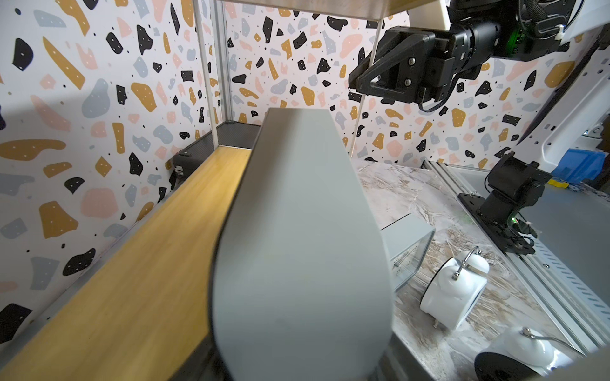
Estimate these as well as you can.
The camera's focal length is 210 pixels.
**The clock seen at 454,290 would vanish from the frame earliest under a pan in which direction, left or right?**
Left.

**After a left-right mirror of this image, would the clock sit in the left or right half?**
Left.

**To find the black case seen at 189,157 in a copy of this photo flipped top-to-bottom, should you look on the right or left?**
Left.

